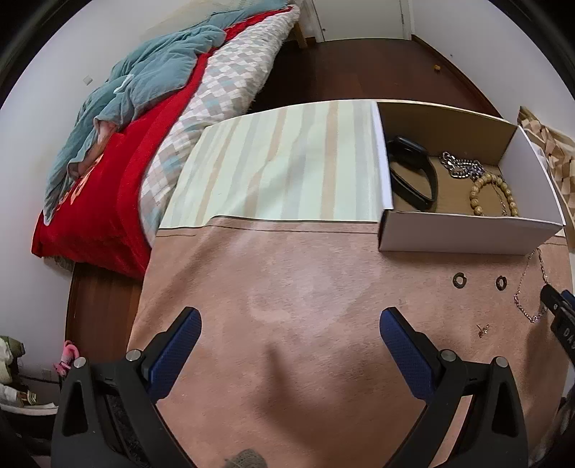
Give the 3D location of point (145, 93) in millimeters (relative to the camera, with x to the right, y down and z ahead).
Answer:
(-379, -400, 386)

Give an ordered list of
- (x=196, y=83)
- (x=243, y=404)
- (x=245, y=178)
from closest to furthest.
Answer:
(x=243, y=404), (x=245, y=178), (x=196, y=83)

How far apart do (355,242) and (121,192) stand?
0.342 metres

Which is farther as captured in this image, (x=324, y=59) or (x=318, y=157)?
(x=324, y=59)

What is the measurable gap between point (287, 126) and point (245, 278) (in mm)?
214

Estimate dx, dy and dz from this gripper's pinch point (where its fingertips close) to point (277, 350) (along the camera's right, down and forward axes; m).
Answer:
(-0.010, 0.056, 0.044)

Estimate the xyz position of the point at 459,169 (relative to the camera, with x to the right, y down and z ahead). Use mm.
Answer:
(189, -83, 180)

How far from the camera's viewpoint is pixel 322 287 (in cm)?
18.5

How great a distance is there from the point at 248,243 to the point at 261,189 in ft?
0.199

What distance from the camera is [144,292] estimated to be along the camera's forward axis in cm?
24.1

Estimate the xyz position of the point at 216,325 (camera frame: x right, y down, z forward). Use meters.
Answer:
(-0.070, 0.079, 0.197)

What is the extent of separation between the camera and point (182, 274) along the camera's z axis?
8.79 inches

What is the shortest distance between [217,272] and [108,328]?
115.5 cm

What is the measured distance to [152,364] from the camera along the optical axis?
62 mm

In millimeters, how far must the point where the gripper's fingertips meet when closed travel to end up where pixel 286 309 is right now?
60

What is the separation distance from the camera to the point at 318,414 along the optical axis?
0.469 feet

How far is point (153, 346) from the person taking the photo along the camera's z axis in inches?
2.82

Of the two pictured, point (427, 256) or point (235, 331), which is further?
point (235, 331)

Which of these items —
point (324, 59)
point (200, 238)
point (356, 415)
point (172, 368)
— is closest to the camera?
point (172, 368)

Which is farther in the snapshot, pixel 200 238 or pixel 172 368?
pixel 200 238

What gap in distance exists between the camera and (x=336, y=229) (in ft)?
0.661

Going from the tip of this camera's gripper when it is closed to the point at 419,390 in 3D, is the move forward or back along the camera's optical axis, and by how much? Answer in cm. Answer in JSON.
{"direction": "back", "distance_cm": 7.0}

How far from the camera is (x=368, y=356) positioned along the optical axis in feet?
0.500

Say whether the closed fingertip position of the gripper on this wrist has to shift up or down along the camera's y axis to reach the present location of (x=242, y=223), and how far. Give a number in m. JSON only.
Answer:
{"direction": "up", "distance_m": 0.057}

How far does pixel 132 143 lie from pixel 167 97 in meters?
0.184

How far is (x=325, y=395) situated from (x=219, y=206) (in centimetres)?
23.1

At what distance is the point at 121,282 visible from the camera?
893mm
